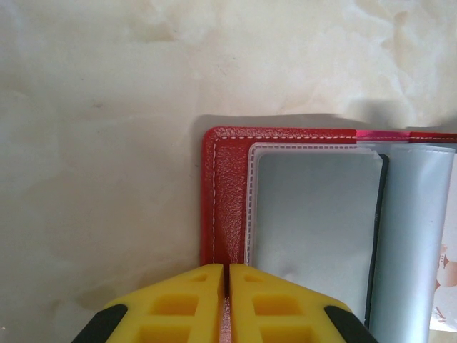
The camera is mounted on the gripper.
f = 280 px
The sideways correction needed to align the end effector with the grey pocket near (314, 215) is 1.3 in right.
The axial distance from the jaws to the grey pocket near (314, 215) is 0.6 in.
